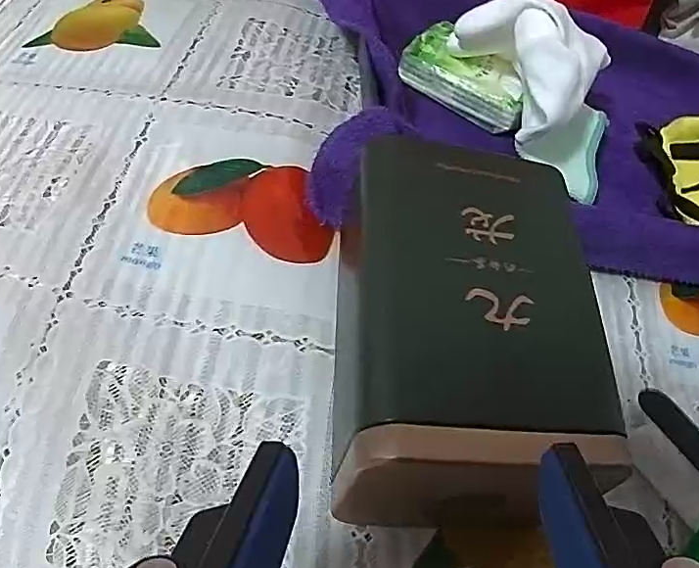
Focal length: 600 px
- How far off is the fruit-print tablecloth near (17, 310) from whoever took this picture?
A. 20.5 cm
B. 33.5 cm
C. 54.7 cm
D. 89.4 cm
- A
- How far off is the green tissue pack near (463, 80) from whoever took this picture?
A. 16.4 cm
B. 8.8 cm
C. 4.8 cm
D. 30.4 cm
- D
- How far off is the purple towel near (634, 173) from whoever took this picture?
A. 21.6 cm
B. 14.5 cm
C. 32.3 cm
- C
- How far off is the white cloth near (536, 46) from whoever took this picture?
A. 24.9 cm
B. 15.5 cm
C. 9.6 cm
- A
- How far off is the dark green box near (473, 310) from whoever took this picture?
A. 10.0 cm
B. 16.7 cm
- B
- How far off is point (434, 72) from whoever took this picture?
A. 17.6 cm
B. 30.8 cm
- B
